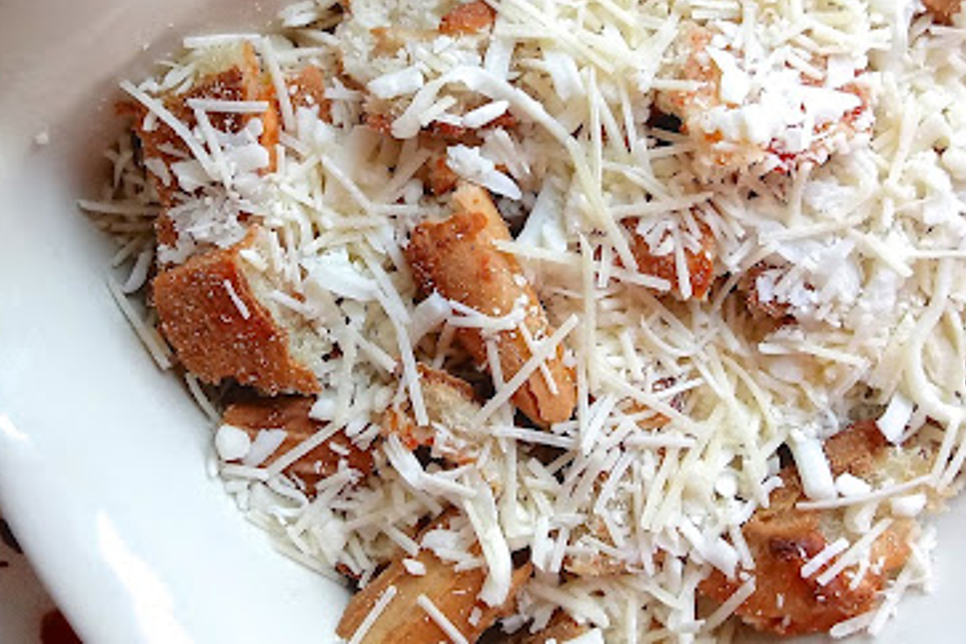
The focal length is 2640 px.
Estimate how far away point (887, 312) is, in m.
0.49
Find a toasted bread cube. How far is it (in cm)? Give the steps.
Location: (493, 294)
Opposite edges: (445, 219), (562, 419)
Size in the image = √((562 − 445)² + (419 − 219)²) = 232 px
Real size ≈ 4.2 cm
Distance from the camera = focal length × real size / size in the image = 2640 × 4.2 / 232 = 47.8 cm
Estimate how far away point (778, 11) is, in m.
0.49
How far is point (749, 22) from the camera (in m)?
0.48
